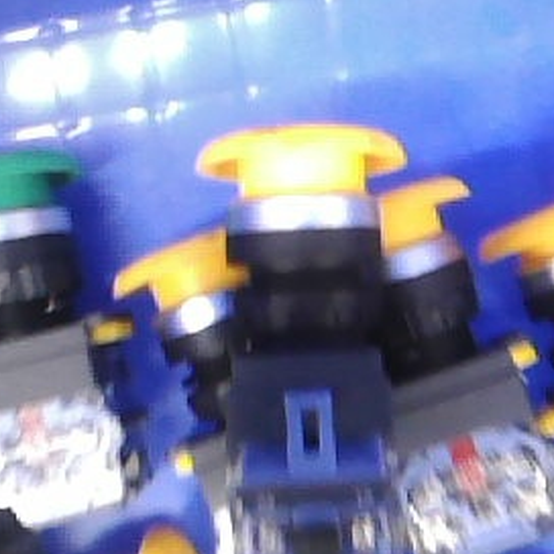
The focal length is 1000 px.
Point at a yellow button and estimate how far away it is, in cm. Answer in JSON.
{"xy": [310, 157], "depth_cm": 17.7}
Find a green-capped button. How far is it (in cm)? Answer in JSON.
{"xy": [3, 182], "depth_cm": 21.0}
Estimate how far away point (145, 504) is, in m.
0.230
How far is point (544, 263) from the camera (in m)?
0.206
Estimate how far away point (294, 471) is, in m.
0.171
